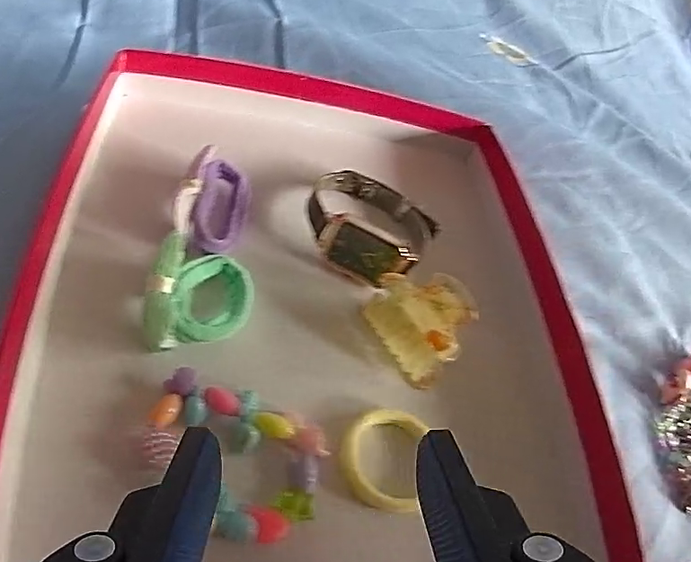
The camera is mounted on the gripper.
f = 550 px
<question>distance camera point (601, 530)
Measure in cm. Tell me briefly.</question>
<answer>It's 17.8 centimeters away.</answer>
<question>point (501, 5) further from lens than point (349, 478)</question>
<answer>yes</answer>
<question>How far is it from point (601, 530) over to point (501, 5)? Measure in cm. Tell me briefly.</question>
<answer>Around 42.4 centimeters.</answer>
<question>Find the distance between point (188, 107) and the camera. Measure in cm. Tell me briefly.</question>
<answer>Somewhere near 26.5 centimeters.</answer>
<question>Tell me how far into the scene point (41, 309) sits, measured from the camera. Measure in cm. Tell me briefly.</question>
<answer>The camera is 17.3 centimeters from point (41, 309).</answer>
